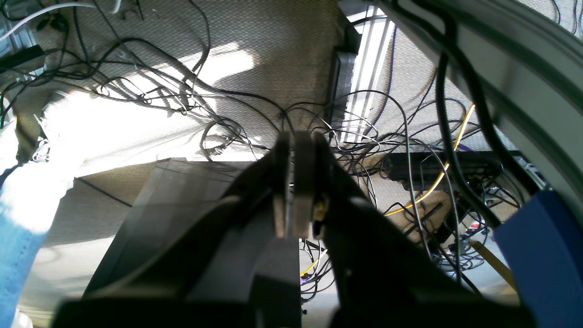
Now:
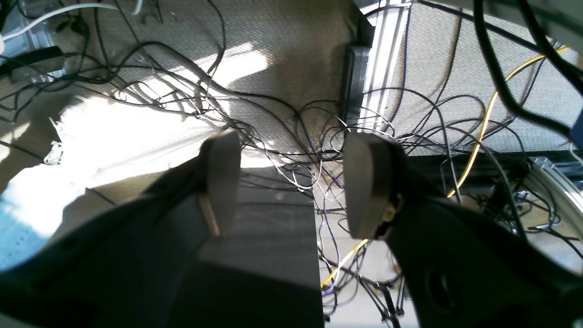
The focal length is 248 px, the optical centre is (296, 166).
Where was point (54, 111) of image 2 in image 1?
[38, 108]
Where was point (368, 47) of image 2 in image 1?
[354, 54]
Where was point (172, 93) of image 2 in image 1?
[157, 89]
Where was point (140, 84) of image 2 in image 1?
[123, 80]
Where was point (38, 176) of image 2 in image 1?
[29, 175]
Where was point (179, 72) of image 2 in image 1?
[163, 69]
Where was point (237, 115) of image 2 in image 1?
[224, 112]
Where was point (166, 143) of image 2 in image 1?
[152, 136]
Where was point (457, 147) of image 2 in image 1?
[437, 146]
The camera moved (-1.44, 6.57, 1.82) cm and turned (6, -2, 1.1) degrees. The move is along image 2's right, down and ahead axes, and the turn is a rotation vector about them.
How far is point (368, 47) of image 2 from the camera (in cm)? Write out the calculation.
Same point in image 1: (354, 54)
Lens distortion: small
With the camera's turn undone = (354, 54) rotated by (-6, 2, -1.1) degrees = (359, 82)
Shift in y = 82 − 47 = 35 px
Pixels from centre = 82 − 166 = -84 px
Depth = (focal length × move down − pixels from centre × move ahead) ÷ shift = (248 × 6.57 − (-84) × 1.82) ÷ 35 = (1629.36 − (-152.88)) ÷ 35 = 1782.24 ÷ 35 = 50.9 cm
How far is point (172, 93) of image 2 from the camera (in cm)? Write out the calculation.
Same point in image 1: (157, 89)
Lens distortion: small
With the camera's turn undone = (157, 89) rotated by (-6, 2, -1.1) degrees = (170, 120)
Shift in y = 120 − 93 = 27 px
Pixels from centre = 120 − 166 = -46 px
Depth = (focal length × move down − pixels from centre × move ahead) ÷ shift = (248 × 6.57 − (-46) × 1.82) ÷ 27 = (1629.36 − (-83.72)) ÷ 27 = 1713.08 ÷ 27 = 63.4 cm
